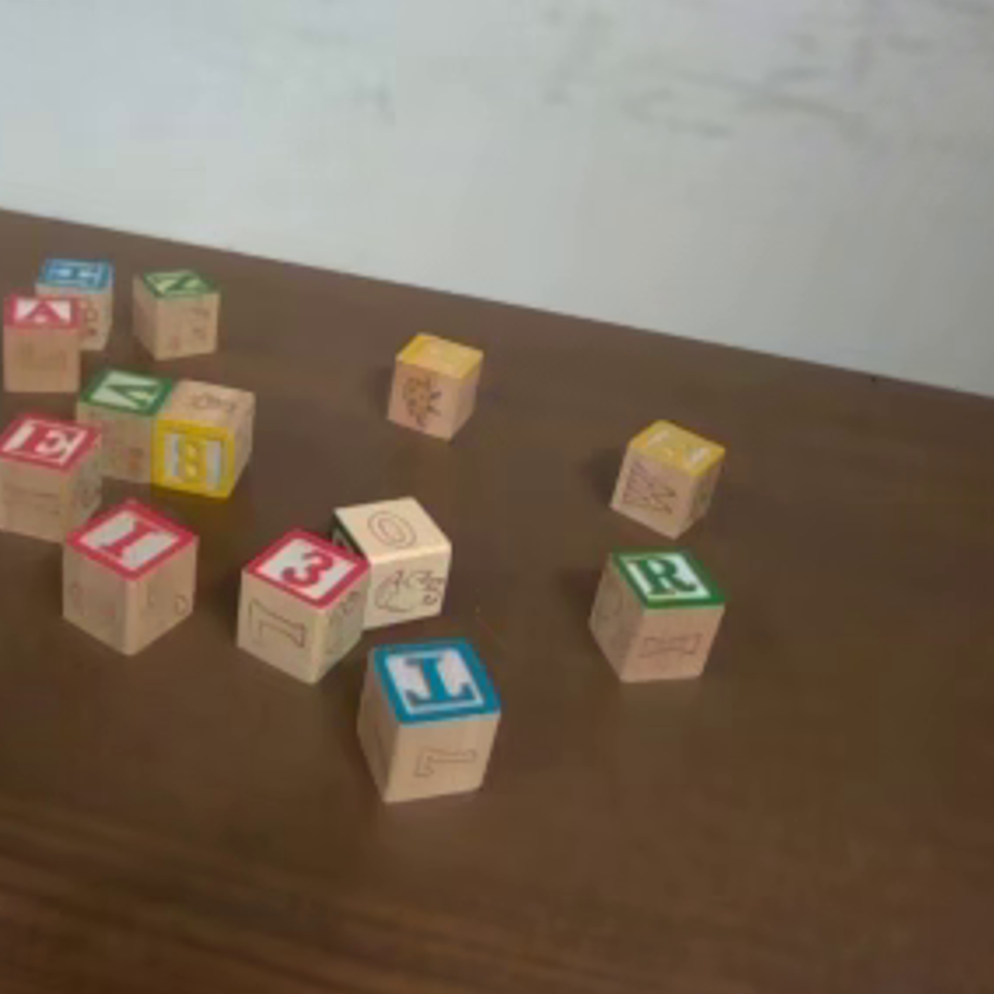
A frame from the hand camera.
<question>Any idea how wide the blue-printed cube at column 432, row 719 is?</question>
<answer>4.0 cm</answer>
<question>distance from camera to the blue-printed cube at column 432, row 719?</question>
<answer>30.2 cm</answer>
